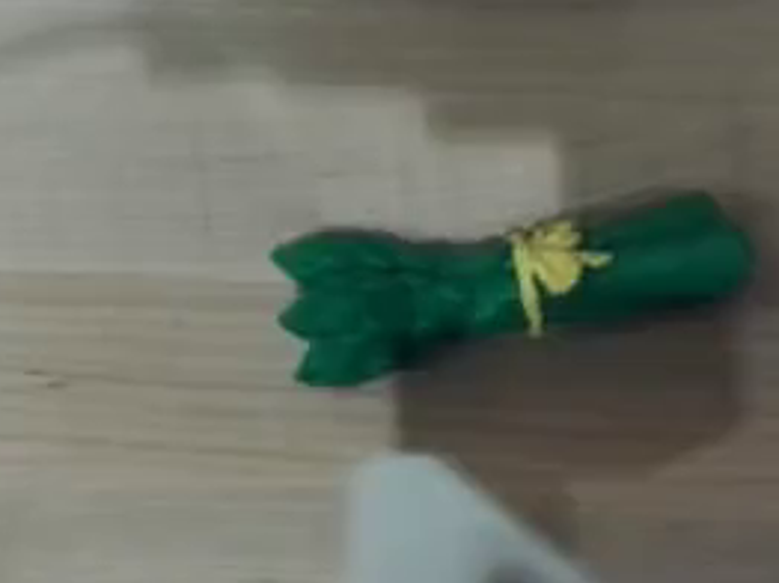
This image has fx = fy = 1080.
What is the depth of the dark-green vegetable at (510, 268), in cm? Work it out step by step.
Real size: about 9.6 cm
Endpoints: (280, 321), (732, 218)
Apparent size = sqrt((732 - 280)^2 + (321 - 218)^2) = 464 px
Distance from the camera = focal length * real size / apparent size = 1080 * 9.6 / 464 = 22.3 cm
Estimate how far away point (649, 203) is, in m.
0.247
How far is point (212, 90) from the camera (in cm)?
24.4
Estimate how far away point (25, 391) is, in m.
0.255
